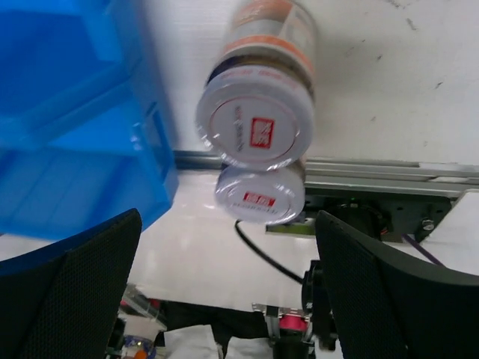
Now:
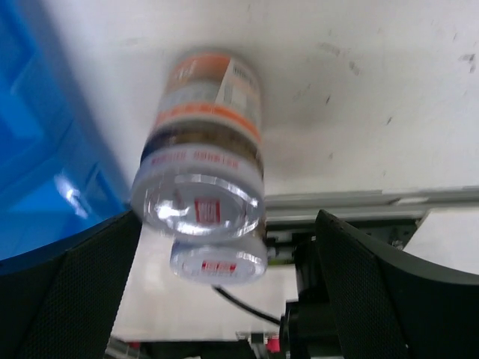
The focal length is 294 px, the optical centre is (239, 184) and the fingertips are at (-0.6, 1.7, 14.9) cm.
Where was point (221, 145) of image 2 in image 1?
[282, 70]
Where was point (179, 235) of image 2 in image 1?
[230, 158]
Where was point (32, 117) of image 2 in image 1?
[115, 40]
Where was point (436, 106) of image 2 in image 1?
out of view
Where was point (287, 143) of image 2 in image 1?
[333, 101]
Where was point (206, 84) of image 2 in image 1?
[271, 21]
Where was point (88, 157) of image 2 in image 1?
[149, 95]
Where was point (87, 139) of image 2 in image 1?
[150, 80]
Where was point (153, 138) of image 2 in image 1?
[221, 62]
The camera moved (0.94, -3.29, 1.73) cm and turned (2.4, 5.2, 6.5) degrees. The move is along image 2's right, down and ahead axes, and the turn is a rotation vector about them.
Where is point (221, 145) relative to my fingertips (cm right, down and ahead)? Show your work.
Same point in image 1: (282, 70)
Lens distortion: small
Without the rotation = (282, 70) rotated by (-2.4, -5.2, -6.5) degrees = (242, 82)
Parallax in y = 82 − 145 = -63 px
Pixels from centre = 82 − 184 = -102 px
Depth = (focal length × move down − pixels from centre × move ahead) ÷ parallax = (294 × (-3.29) − (-102) × 1.73) ÷ (-63) = (-967.26 − (-176.46)) ÷ (-63) = -790.8 ÷ (-63) = 12.6 cm
Right of the camera = (x − centre x) × depth ÷ focal length = (221 − 239) × 12.6 ÷ 294 = -0.8 cm
Down from the camera = (y − centre y) × depth ÷ focal length = (145 − 184) × 12.6 ÷ 294 = -1.7 cm
From the fingertips = (right, down, depth) − fingertips = (-0.8, -1.7, 12.6) − (-0.6, 1.7, 14.9) = (-0.2, -3.4, -2.3) cm
Between the fingers? no
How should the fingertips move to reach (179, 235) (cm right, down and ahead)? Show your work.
Same point in image 1: (230, 158)
Lens distortion: small
Without the rotation = (230, 158) rotated by (-2.4, -5.2, -6.5) degrees = (201, 173)
Parallax in y = 173 − 235 = -62 px
Pixels from centre = 173 − 184 = -11 px
Depth = (focal length × move down − pixels from centre × move ahead) ÷ parallax = (294 × (-3.29) − (-11) × 1.73) ÷ (-62) = (-967.26 − (-19.03)) ÷ (-62) = -948.23 ÷ (-62) = 15.3 cm
Right of the camera = (x − centre x) × depth ÷ focal length = (179 − 239) × 15.3 ÷ 294 = -3.1 cm
Down from the camera = (y − centre y) × depth ÷ focal length = (235 − 184) × 15.3 ÷ 294 = 2.7 cm
From the fingertips = (right, down, depth) − fingertips = (-3.1, 2.7, 15.3) − (-0.6, 1.7, 14.9) = (-2.5, 1.0, 0.4) cm
Between the fingers? maybe
